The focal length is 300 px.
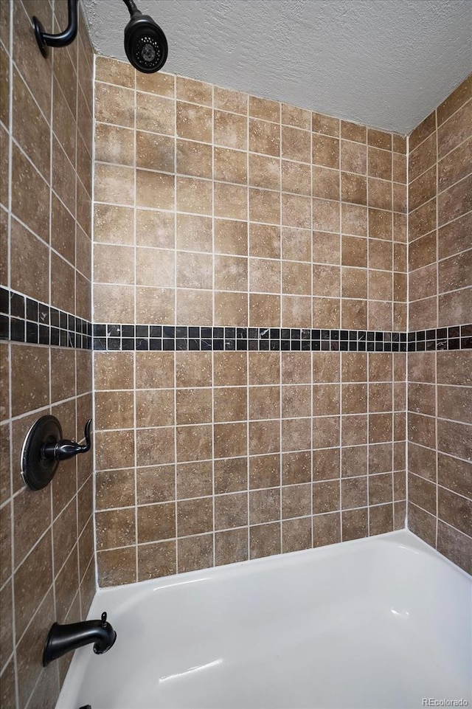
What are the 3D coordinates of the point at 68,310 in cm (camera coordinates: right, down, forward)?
(-51, -13, 91)

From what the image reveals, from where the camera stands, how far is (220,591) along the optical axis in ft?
4.09

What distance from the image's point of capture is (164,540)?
1224 millimetres

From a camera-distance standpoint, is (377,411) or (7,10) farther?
(377,411)

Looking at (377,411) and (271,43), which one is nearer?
(271,43)

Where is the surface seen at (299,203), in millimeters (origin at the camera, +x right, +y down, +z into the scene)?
(294, -705, 1377)

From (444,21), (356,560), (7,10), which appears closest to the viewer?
(7,10)

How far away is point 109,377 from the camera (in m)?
1.17

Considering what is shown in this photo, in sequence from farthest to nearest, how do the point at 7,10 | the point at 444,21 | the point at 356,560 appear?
the point at 356,560, the point at 444,21, the point at 7,10

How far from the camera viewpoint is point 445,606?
49.6 inches

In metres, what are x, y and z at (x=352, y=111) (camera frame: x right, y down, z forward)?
(0.55, -1.15, 1.40)

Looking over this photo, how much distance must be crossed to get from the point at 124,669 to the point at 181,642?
0.22 meters

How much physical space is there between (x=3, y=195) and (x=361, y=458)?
1628 millimetres

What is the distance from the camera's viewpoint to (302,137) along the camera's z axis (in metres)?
1.38

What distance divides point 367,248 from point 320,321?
458mm

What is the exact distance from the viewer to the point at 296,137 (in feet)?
4.50

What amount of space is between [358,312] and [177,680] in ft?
5.59

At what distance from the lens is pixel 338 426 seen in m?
1.43

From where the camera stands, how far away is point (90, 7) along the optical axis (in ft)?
3.25

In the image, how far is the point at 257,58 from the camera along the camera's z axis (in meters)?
1.15

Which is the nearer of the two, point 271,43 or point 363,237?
point 271,43

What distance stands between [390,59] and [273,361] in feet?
4.20

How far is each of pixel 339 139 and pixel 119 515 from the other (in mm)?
1966
